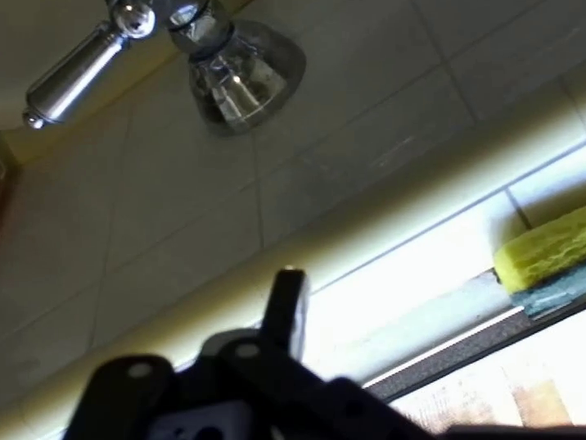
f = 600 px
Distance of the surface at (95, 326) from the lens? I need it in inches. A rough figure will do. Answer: 13 inches
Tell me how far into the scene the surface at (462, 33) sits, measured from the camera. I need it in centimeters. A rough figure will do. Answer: 28 centimeters
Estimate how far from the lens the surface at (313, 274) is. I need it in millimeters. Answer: 259 millimeters
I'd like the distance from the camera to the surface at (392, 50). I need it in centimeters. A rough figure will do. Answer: 30 centimeters
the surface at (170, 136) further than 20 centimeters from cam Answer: yes
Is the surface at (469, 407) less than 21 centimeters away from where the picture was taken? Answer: no
